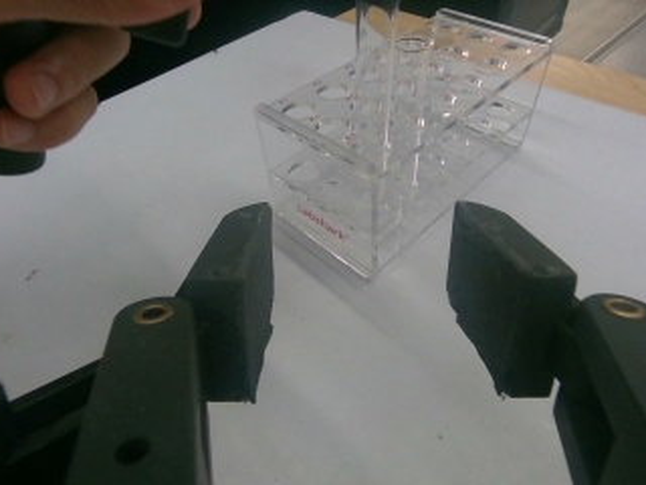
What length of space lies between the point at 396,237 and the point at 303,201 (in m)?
0.053

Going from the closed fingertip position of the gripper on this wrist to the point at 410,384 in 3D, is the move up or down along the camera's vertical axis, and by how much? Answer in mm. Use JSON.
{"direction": "down", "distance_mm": 56}

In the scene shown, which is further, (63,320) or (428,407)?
(63,320)

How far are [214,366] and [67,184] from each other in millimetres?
282

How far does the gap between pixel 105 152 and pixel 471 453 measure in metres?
0.308

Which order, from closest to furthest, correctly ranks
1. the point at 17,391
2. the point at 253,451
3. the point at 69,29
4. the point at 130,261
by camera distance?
the point at 69,29, the point at 253,451, the point at 17,391, the point at 130,261

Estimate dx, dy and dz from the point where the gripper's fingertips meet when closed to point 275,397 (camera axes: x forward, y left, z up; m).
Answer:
(0.081, 0.032, -0.061)

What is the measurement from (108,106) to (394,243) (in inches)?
11.33

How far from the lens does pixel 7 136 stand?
0.510 feet

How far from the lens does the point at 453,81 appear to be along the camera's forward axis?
0.228 m

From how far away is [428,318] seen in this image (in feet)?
0.702

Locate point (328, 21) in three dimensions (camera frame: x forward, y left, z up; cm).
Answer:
(46.7, -0.6, 23.6)

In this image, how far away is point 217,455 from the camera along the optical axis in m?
0.178

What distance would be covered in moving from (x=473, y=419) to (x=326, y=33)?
1.298ft

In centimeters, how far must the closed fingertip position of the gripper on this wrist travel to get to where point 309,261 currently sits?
13.3

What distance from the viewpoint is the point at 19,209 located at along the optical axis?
290 millimetres

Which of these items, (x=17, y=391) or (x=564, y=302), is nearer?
(x=564, y=302)

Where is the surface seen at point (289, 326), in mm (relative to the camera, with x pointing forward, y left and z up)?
(217, 16, -41)

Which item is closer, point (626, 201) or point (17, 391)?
point (17, 391)

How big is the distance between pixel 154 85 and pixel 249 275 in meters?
0.372

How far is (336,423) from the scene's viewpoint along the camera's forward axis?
183mm

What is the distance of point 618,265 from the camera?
0.226 metres

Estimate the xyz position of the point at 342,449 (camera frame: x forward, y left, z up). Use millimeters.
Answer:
(176, -8, -83)

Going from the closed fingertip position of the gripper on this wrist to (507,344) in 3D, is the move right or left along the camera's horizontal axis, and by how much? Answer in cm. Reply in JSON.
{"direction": "right", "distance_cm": 2.3}

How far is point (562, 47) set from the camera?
72.57 inches

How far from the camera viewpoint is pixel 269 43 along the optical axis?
438 mm

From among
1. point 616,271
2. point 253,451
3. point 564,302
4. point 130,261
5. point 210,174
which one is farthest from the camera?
point 210,174
